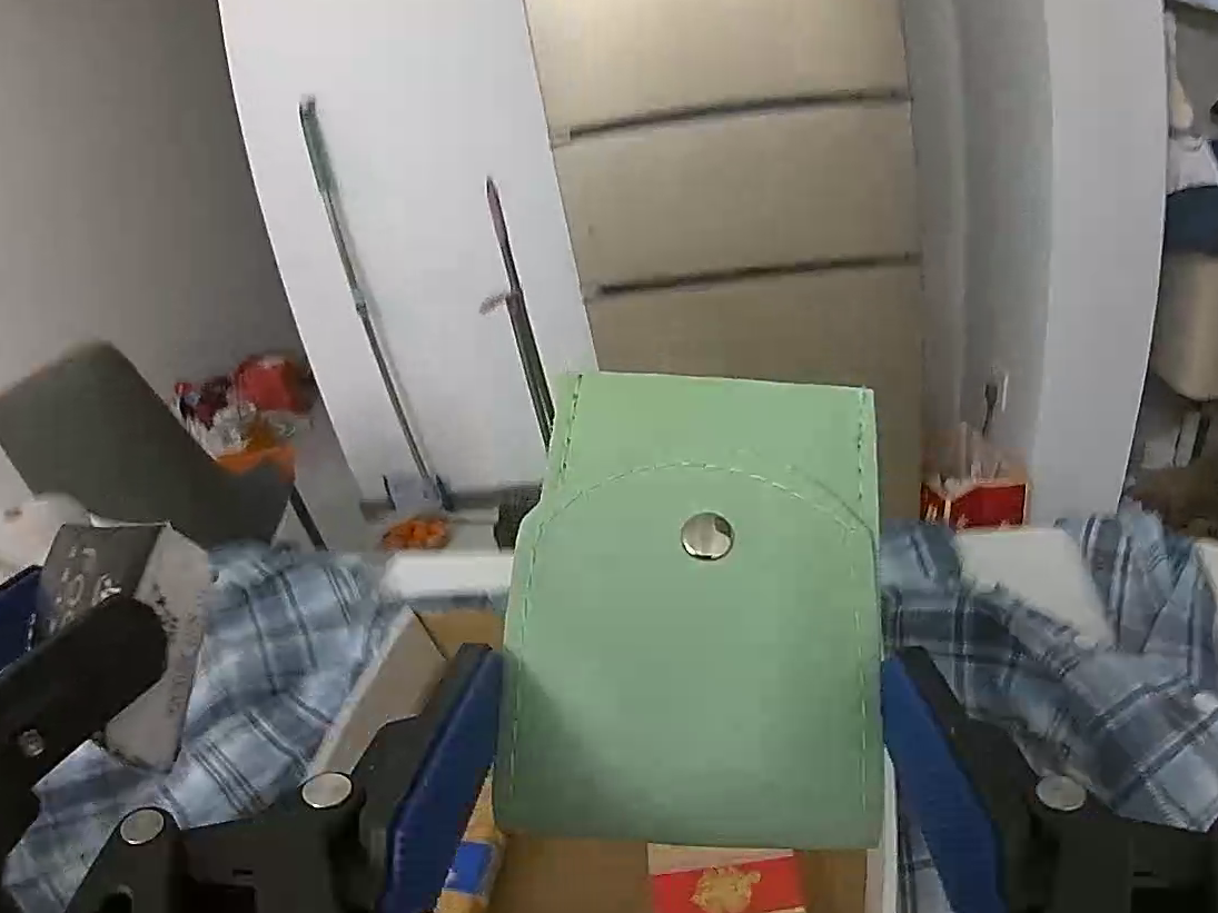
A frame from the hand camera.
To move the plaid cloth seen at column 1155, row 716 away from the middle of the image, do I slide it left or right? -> right
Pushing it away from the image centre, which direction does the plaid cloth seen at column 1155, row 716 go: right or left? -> right
